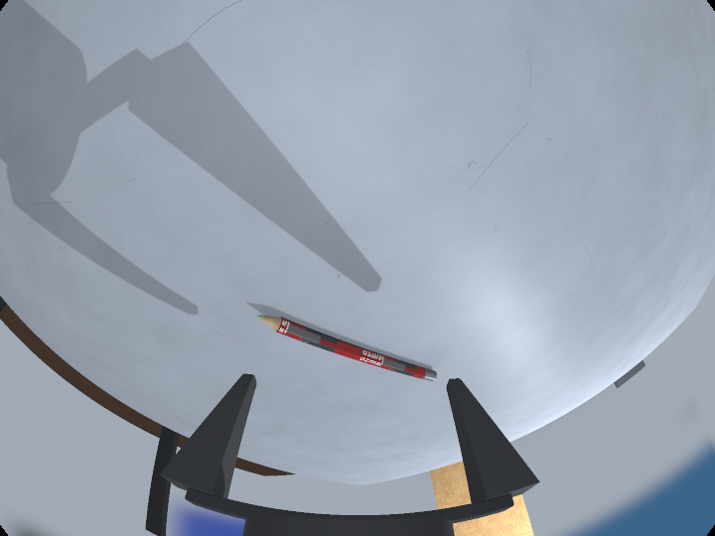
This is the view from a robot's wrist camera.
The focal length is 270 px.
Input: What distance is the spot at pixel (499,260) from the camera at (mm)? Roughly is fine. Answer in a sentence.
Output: The camera is separated from the spot at pixel (499,260) by 129mm.
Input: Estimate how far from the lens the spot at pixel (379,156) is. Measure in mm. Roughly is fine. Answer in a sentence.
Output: The z-distance from the camera to the spot at pixel (379,156) is 93mm.
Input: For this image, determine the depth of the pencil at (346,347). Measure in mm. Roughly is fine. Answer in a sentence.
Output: The pencil at (346,347) lies at roughly 148mm from the camera.
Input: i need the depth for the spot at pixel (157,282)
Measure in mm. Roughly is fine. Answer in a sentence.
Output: The estimated depth of the spot at pixel (157,282) from the camera is 115mm.
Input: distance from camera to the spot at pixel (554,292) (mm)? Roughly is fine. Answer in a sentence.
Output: The estimated depth of the spot at pixel (554,292) from the camera is 152mm.
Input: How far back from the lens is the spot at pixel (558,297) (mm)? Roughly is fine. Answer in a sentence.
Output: The camera is separated from the spot at pixel (558,297) by 156mm.
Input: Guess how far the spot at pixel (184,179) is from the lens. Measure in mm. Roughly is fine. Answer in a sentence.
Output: From the viewpoint of this photo, the spot at pixel (184,179) is 88mm away.
